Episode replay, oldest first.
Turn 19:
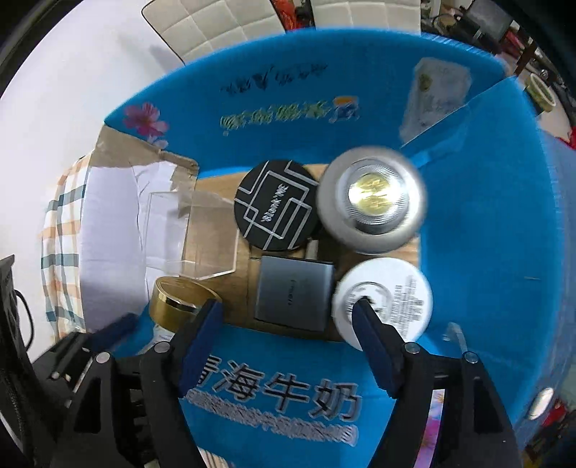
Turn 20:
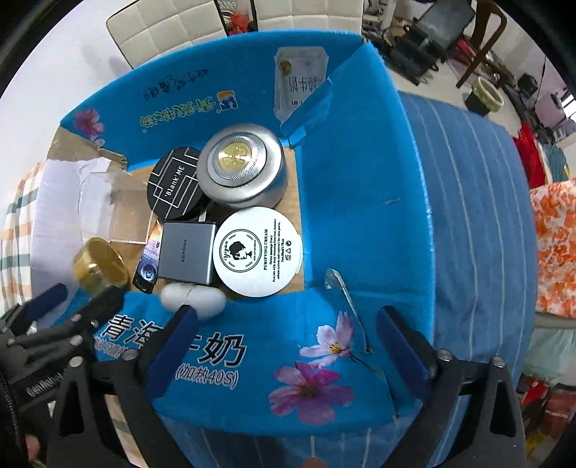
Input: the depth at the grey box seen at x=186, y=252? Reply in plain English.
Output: From the viewpoint of this photo, the grey box seen at x=186, y=252 is 15.9 cm away.
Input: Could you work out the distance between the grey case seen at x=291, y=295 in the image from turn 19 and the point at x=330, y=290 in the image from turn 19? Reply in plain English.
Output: The Euclidean distance from the grey case seen at x=291, y=295 in the image from turn 19 to the point at x=330, y=290 in the image from turn 19 measures 2.7 cm.
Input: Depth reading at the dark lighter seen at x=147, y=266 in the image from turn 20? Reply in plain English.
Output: Looking through the camera, the dark lighter seen at x=147, y=266 in the image from turn 20 is about 18.1 cm away.
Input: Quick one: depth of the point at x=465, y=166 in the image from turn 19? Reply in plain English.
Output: The camera's distance to the point at x=465, y=166 in the image from turn 19 comes out to 11.0 cm.
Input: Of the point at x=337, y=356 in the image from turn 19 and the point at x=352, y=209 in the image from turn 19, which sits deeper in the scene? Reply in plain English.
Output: Of the point at x=337, y=356 in the image from turn 19 and the point at x=352, y=209 in the image from turn 19, the one sitting further away is the point at x=337, y=356 in the image from turn 19.
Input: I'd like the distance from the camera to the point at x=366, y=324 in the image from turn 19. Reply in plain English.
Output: Looking through the camera, the point at x=366, y=324 in the image from turn 19 is about 9.3 cm away.
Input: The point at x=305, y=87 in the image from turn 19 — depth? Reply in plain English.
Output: The distance between the lens and the point at x=305, y=87 in the image from turn 19 is 10.8 cm.
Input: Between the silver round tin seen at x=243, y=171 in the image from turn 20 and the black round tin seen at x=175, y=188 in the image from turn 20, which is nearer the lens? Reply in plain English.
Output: Looking at the black round tin seen at x=175, y=188 in the image from turn 20 and the silver round tin seen at x=243, y=171 in the image from turn 20, the camera sits closer to the silver round tin.
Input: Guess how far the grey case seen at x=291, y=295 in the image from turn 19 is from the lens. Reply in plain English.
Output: The camera's distance to the grey case seen at x=291, y=295 in the image from turn 19 comes out to 14.8 cm.
